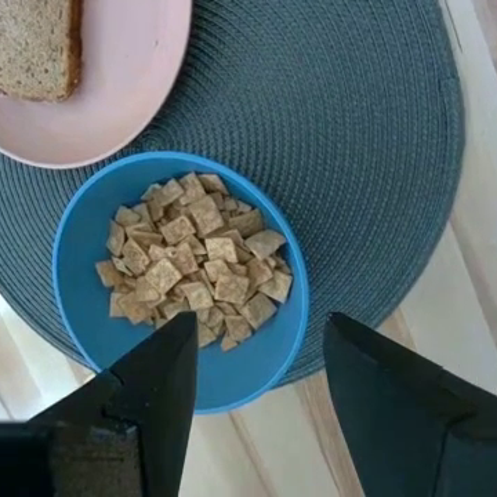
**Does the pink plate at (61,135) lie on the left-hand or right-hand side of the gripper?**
left

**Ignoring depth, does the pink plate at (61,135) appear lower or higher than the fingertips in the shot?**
higher

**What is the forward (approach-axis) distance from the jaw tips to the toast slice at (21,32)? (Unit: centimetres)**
22.0 centimetres

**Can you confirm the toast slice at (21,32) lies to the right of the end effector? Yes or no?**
no

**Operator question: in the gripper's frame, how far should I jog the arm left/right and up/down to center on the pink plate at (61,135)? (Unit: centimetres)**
12.0 centimetres left, 2.6 centimetres up

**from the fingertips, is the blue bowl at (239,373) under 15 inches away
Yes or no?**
yes

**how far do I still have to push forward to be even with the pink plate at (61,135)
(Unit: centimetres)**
21.8 centimetres

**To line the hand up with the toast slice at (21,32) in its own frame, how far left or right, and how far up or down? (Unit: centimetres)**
14.0 centimetres left, 9.2 centimetres up

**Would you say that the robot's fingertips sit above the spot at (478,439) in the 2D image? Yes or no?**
yes

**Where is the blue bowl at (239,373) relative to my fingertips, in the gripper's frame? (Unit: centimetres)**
0.1 centimetres right, 10.4 centimetres down, 13.2 centimetres forward

